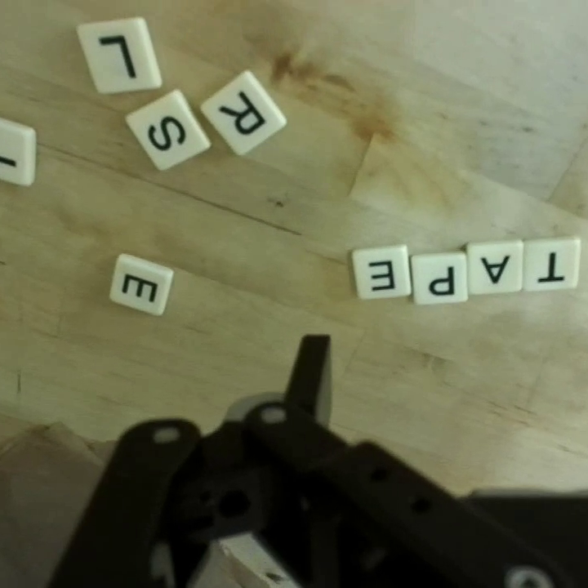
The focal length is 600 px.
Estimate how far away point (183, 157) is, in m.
0.184
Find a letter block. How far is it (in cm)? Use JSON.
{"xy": [140, 288], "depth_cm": 20.8}
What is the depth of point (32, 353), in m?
0.228
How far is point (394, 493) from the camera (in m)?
0.086
